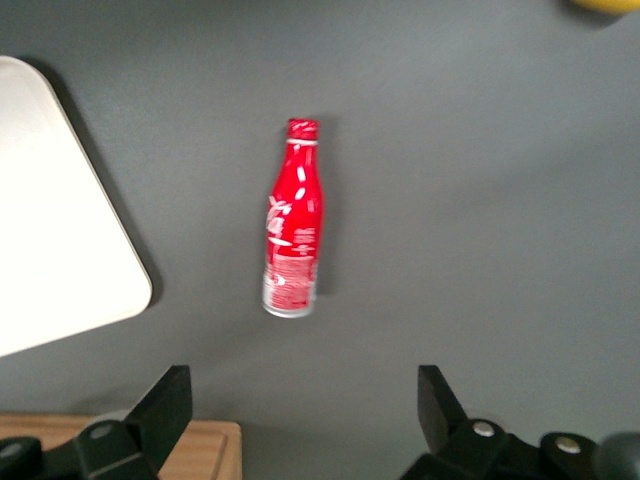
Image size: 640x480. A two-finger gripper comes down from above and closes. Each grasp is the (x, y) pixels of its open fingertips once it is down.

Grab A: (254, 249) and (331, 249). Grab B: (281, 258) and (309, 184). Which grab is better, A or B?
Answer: A

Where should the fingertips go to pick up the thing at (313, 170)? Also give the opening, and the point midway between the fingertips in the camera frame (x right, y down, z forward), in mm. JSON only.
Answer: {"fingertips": [[258, 215], [333, 222]], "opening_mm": 71, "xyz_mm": [-27, -20, 364]}

